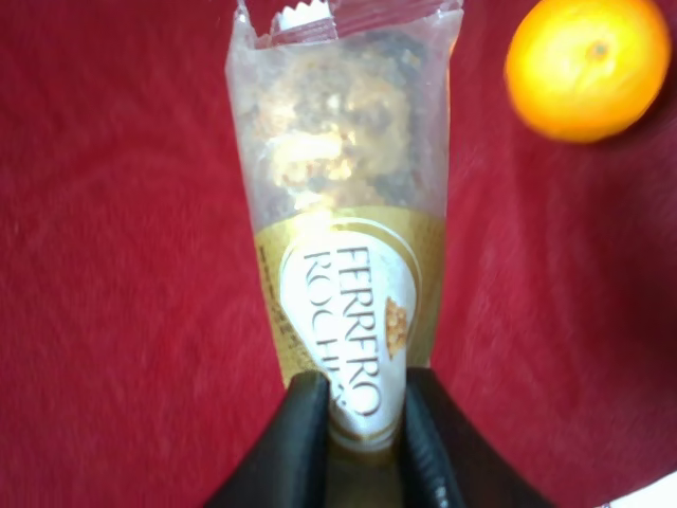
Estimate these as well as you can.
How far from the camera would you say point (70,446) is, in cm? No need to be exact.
Estimated at 41 cm.
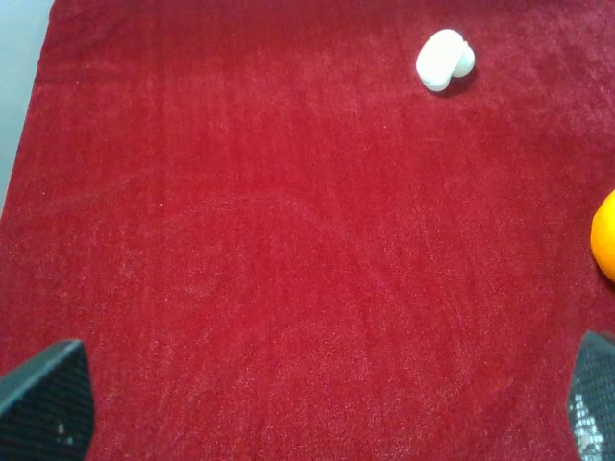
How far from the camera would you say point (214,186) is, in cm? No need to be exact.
Estimated at 46 cm.
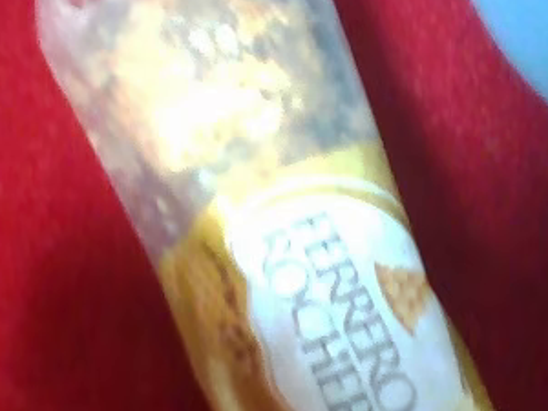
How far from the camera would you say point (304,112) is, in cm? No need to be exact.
Estimated at 15 cm.
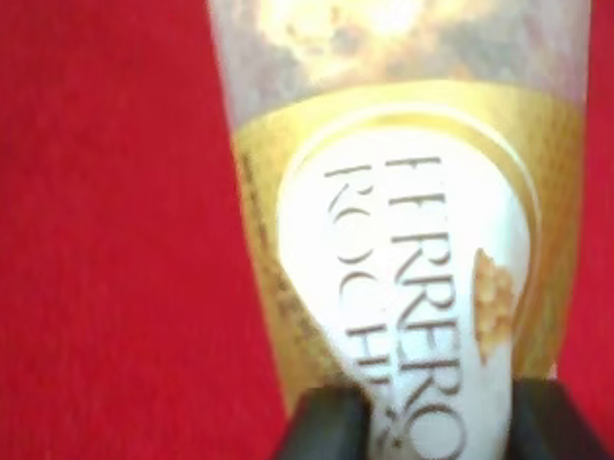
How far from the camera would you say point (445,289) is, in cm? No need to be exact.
Estimated at 10 cm.
